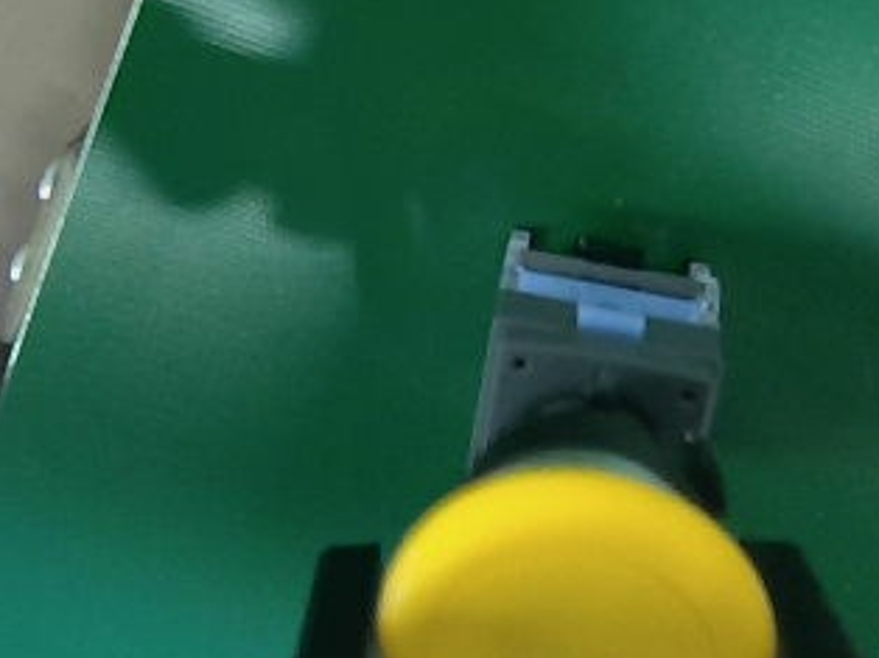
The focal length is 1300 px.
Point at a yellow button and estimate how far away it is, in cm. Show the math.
Position in the image: (575, 623)
Edge pixels: (382, 642), (774, 642)
Size in the image = 774 - 382 = 392 px
Real size ≈ 4.0 cm
Depth = focal length × real size / size in the image = 1300 × 4.0 / 392 = 13.3 cm
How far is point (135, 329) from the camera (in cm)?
19.7
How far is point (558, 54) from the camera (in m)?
0.19
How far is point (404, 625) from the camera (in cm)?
13.5
